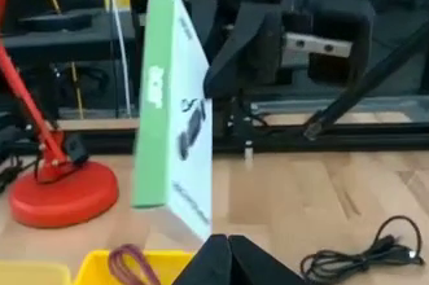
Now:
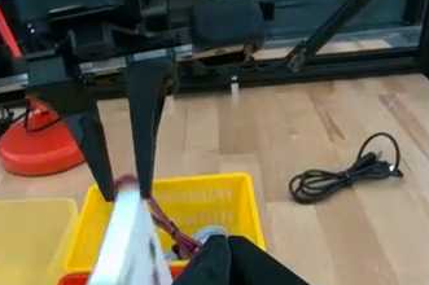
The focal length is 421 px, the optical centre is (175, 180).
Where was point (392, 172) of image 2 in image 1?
[412, 259]
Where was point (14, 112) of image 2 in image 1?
[24, 160]
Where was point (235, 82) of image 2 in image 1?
[249, 147]
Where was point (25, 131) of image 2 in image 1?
[34, 182]
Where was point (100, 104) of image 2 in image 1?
[110, 159]
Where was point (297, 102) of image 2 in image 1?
[312, 173]
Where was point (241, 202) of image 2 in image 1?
hidden
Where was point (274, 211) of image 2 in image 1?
out of view
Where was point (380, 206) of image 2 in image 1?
out of view
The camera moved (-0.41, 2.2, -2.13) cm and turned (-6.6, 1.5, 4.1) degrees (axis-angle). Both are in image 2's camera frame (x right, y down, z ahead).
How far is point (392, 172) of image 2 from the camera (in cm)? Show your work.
In image 1: (412, 259)
Lens distortion: small
Without the rotation = (412, 259) rotated by (6.6, -1.5, -4.1) degrees = (398, 193)
Shift in y = 193 - 172 = 21 px
Pixels from centre = 193 - 180 = 13 px
Depth = (focal length * move down - pixels from centre * move ahead) / shift = (421 * 2.2 - 13 * (-2.13)) / 21 = (926.2 - (-27.69)) / 21 = 953.89 / 21 = 45.4 cm
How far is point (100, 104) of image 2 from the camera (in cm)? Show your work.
In image 1: (110, 159)
Lens distortion: small
Without the rotation = (110, 159) rotated by (6.6, -1.5, -4.1) degrees = (95, 115)
Shift in y = 115 - 104 = 11 px
Pixels from centre = 115 - 180 = -65 px
Depth = (focal length * move down - pixels from centre * move ahead) / shift = (421 * 2.2 - (-65) * (-2.13)) / 11 = (926.2 - 138.45) / 11 = 787.75 / 11 = 71.6 cm
